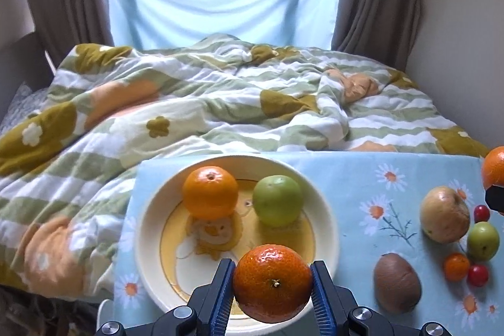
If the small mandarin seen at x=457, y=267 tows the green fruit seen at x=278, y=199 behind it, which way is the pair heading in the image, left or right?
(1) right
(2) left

(1)

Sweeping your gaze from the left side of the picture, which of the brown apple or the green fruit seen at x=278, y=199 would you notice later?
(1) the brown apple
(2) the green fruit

(1)

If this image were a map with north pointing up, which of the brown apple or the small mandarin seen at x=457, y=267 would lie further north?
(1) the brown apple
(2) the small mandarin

(1)

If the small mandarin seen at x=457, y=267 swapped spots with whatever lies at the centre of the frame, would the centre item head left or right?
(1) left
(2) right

(2)

